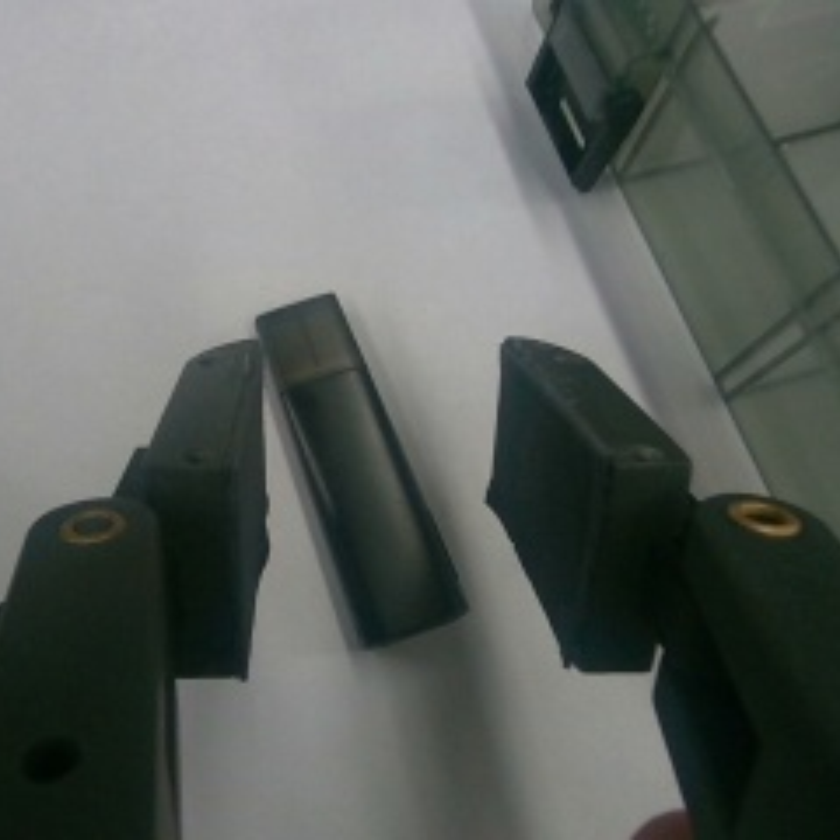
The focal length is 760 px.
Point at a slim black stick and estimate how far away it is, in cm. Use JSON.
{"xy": [358, 474], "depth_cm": 12.6}
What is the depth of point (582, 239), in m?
0.149
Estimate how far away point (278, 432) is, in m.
0.136
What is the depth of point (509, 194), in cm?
15.3
